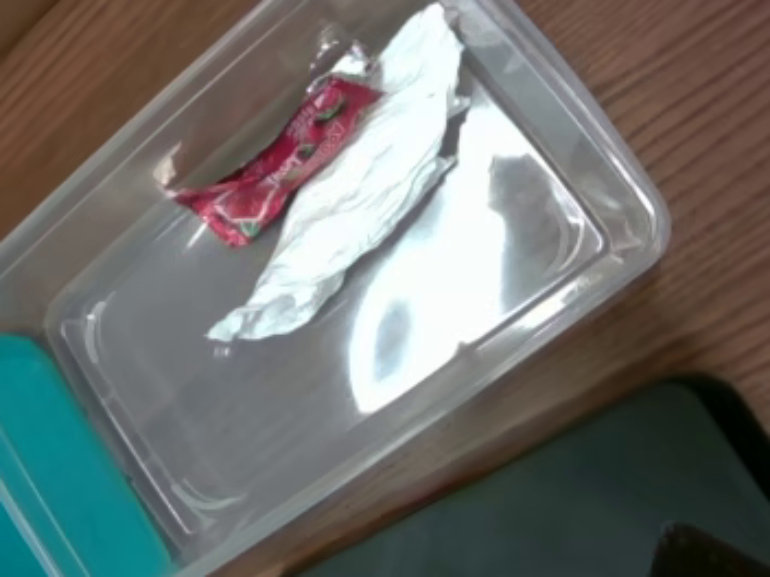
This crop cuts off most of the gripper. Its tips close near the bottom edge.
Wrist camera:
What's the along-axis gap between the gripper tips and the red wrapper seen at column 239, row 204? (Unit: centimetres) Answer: 31 cm
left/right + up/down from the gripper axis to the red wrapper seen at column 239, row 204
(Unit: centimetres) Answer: 4 cm to the left, 4 cm down
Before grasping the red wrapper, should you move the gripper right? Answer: no
